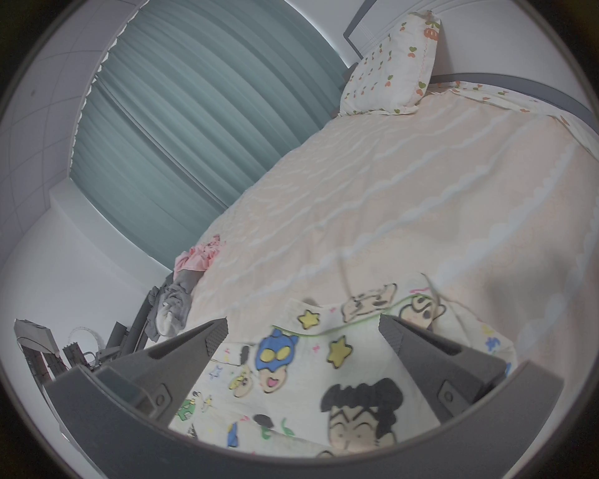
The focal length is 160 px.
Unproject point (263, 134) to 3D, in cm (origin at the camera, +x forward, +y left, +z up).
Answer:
(120.8, 30.0, 89.1)

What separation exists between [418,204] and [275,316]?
21.6 cm

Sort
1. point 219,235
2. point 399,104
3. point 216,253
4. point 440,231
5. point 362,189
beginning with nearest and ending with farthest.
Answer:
1. point 440,231
2. point 362,189
3. point 399,104
4. point 216,253
5. point 219,235

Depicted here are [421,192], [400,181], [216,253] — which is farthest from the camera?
[216,253]

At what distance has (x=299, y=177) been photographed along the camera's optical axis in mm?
495

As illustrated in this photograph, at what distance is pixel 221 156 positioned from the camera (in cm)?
128.6

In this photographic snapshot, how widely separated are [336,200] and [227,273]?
0.30 meters

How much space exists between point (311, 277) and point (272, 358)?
0.330 ft

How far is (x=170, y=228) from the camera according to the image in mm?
1701

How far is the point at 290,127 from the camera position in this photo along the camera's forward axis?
46.61 inches

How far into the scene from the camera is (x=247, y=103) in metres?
1.03

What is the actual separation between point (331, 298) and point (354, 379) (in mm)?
82

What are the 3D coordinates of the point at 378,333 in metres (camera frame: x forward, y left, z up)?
(0.094, -0.054, -0.064)

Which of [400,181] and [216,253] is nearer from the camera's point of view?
[400,181]

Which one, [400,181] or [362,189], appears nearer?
[400,181]

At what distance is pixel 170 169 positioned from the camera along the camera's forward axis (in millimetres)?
1277

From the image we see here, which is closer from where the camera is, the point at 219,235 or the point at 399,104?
the point at 399,104

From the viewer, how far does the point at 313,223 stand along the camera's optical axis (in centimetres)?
26.8

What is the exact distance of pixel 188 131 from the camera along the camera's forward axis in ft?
3.60

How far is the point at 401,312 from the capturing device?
94 mm

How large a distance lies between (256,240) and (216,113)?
4.537 ft

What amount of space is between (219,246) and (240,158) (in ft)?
3.54

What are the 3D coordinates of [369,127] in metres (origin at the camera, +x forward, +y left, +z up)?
(0.399, -0.210, 0.335)
